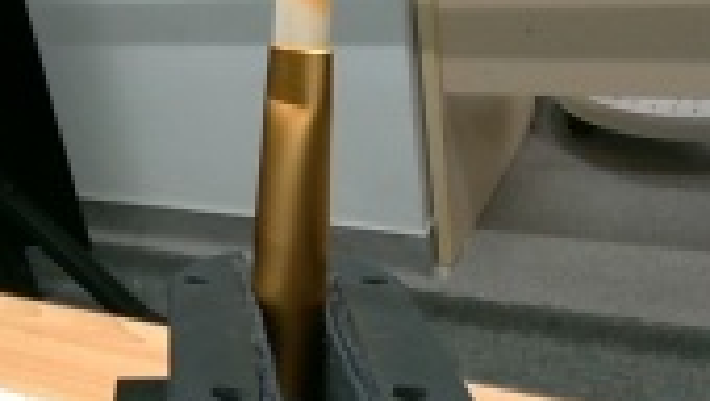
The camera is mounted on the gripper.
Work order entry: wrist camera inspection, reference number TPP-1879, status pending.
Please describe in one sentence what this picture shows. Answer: A slender object with a gold-coloured metallic section and a pale upper end stands between two dark gripper fingers, with light wood surfaces, a pale grey panel and a grey floor behind.
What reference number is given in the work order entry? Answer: TPP-1879
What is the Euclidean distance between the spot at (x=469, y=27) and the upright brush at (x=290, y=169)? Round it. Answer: It's about 1.3 metres.
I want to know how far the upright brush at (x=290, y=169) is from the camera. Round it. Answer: Somewhere near 0.1 metres.
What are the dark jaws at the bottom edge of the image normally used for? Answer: Grasping and holding objects.
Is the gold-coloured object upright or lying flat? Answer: The gold-coloured object is upright.
